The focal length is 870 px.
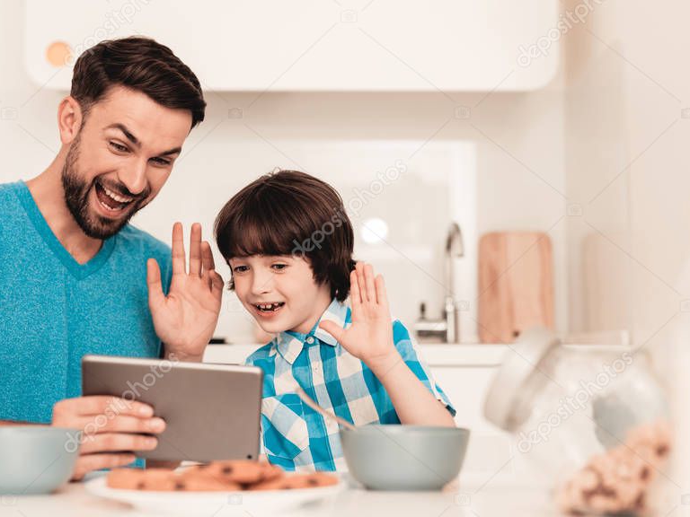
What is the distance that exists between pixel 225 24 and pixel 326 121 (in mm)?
538

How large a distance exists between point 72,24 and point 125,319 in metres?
1.22

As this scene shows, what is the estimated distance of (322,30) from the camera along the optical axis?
254 centimetres

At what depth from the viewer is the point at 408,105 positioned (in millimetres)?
2925

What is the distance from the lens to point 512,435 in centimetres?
68

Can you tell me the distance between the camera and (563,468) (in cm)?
65

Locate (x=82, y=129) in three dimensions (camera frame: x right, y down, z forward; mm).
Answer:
(-496, -243, 1616)

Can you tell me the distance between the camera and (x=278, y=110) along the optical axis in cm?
290

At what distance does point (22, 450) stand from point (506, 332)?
82.8 inches

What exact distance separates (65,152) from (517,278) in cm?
160

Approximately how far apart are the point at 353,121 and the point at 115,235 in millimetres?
1363

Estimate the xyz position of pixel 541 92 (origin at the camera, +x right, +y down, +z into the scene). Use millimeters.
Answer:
(663, -561, 2976)

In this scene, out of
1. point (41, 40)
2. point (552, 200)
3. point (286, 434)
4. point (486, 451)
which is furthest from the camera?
point (552, 200)

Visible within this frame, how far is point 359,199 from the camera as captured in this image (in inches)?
114

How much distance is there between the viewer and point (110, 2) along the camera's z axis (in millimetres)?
2507

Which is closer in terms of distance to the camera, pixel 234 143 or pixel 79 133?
pixel 79 133

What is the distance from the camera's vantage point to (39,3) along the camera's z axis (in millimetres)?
2492

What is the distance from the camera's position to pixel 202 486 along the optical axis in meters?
0.76

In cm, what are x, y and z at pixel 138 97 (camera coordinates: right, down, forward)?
(-38, -29, 157)

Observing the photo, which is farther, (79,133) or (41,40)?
(41,40)

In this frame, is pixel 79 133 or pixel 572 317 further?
pixel 572 317

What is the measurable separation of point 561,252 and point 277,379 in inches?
64.1

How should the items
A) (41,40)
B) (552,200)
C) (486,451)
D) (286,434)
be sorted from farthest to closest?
(552,200) > (41,40) > (286,434) > (486,451)
